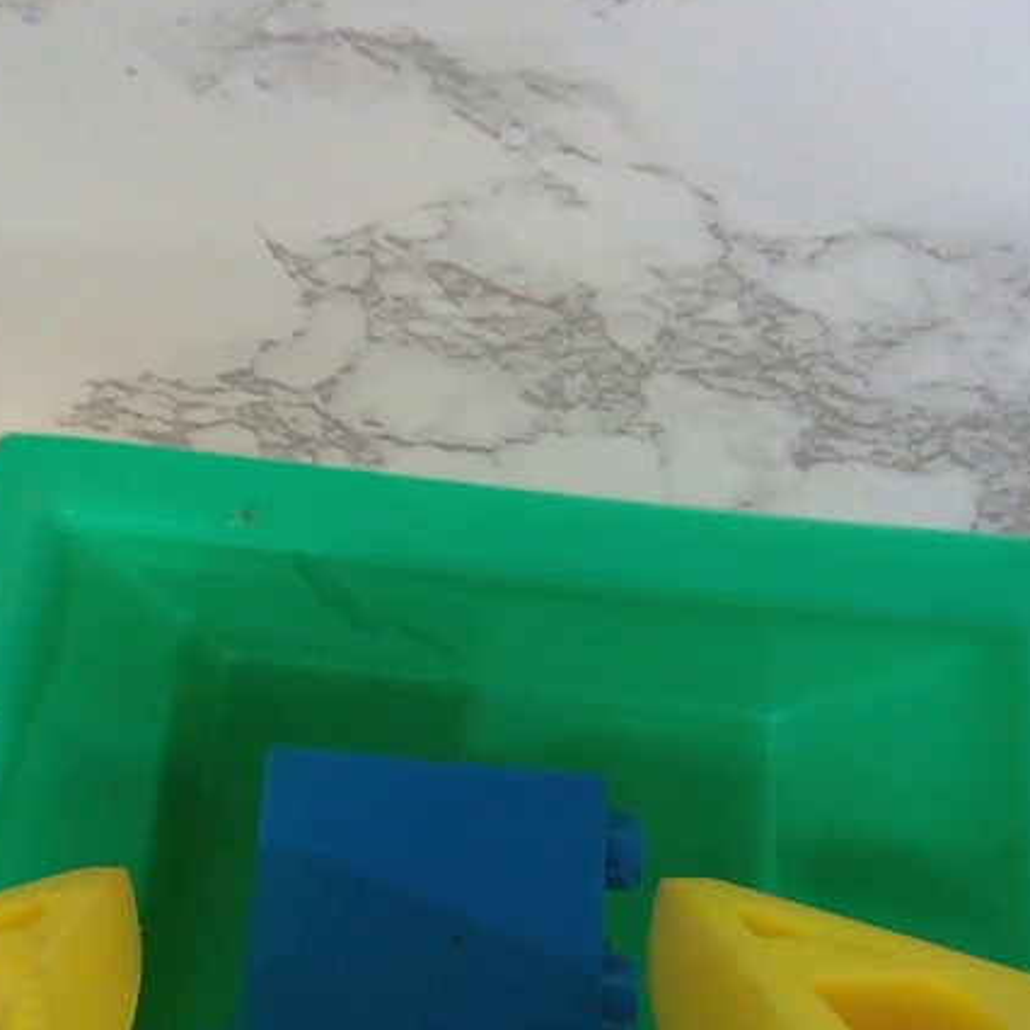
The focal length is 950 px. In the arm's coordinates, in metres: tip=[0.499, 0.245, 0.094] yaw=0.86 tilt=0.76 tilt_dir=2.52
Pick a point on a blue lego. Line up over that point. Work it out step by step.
Blue lego: at (438, 924)
Going straight down, the gripper lands at: (400, 921)
Offset right in the image ≈ 0.004 m
Offset up in the image ≈ 0.000 m
Image right, in the arm's axes = (cos(yaw), sin(yaw)) = (cos(0.86), sin(0.86)) = (0.652, 0.758)
Image up, in the arm's axes = (-sin(yaw), cos(yaw)) = (-0.758, 0.652)
Move = offset right × image right + offset up × image up = 0.004 × (0.652, 0.758) + 0.000 × (-0.758, 0.652) = (0.003, 0.003) m
Goal = tip + move = (0.499, 0.245) + (0.003, 0.003) = (0.502, 0.248) m
Distance to move = √(0.003² + 0.003²) = 0.004 m
Already lined up (within 0.02 m)? 0.004 < 0.02, so yes
